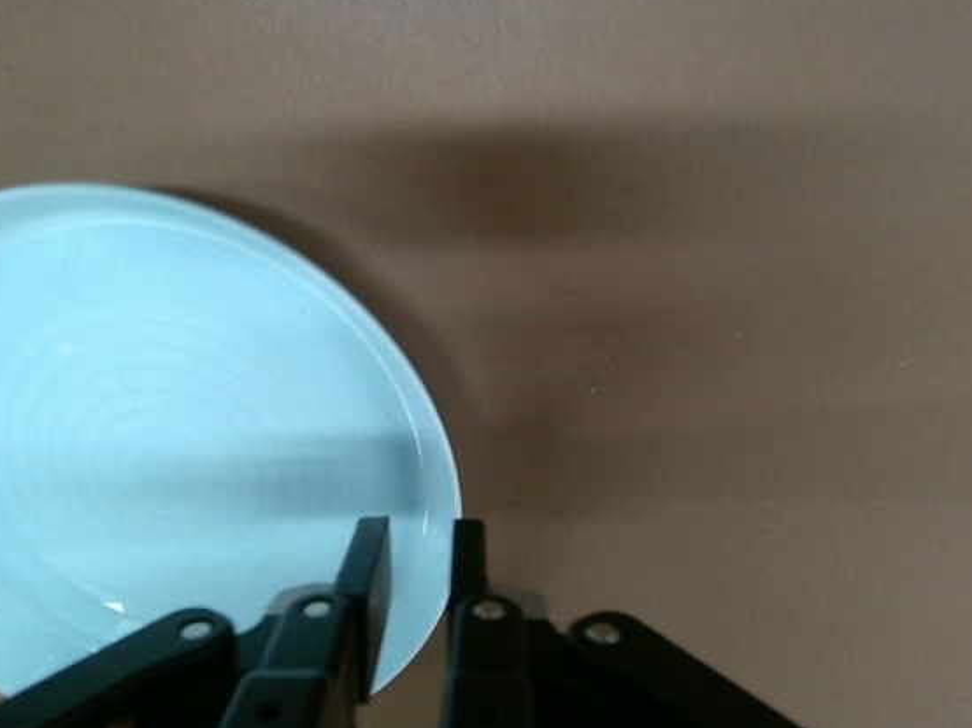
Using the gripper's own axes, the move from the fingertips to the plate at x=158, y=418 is 8 centimeters left, 3 centimeters up and 4 centimeters forward.
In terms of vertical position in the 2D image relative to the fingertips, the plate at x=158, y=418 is further up.
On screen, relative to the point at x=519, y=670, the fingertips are higher.
